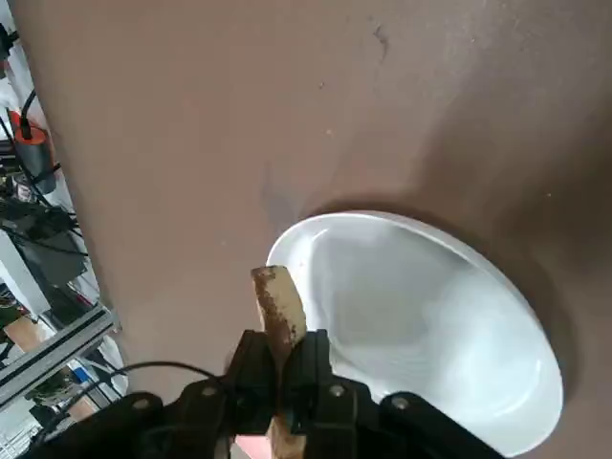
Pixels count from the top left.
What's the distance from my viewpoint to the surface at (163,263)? 41cm.
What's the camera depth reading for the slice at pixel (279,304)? The depth is 14cm.
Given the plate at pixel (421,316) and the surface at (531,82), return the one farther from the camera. The plate at pixel (421,316) sits farther back.
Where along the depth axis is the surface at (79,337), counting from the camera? That's 63cm.
